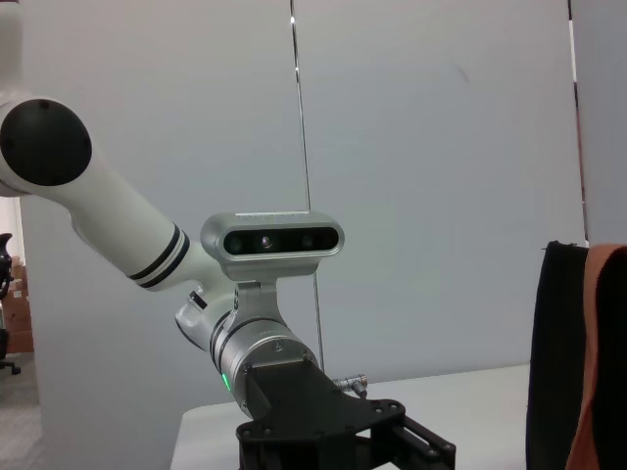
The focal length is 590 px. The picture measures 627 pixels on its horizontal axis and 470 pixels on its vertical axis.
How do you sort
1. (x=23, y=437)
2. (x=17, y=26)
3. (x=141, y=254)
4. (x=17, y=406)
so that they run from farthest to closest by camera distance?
(x=17, y=406) → (x=23, y=437) → (x=141, y=254) → (x=17, y=26)

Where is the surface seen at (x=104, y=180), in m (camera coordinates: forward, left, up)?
(0.434, 0.157, 0.041)

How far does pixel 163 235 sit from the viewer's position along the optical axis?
18.47 inches

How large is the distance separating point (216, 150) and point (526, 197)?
0.46 metres

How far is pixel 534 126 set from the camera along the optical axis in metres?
0.88

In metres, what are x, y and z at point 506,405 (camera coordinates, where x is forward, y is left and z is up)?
(0.743, -0.232, -0.211)

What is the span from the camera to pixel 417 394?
0.81 m

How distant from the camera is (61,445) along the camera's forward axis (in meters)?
0.83

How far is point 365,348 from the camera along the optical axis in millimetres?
873

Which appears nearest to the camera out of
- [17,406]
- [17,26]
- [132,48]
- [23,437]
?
[17,26]

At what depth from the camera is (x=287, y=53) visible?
83.6 centimetres

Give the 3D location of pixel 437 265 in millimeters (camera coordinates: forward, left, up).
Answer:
(877, -173, -44)

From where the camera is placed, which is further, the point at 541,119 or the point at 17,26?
the point at 541,119

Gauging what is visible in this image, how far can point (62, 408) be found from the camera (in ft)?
2.72

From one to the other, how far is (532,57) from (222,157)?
0.47 metres

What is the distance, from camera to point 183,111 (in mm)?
823

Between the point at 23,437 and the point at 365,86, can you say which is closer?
the point at 365,86

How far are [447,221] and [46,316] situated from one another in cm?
58.0

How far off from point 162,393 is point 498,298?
507mm

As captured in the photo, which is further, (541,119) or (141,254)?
(541,119)

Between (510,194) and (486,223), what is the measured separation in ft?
0.19

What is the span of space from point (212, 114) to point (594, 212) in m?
0.57

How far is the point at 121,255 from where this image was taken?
1.496 ft
